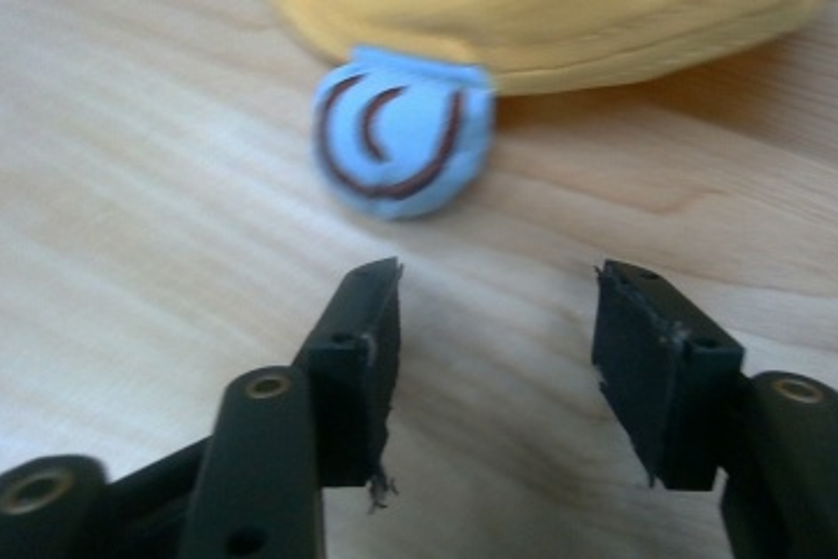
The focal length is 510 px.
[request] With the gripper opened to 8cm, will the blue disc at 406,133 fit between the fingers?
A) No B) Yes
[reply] B)
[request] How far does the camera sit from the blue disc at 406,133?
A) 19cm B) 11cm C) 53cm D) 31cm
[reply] B)
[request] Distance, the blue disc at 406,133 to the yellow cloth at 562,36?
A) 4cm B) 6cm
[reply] A)
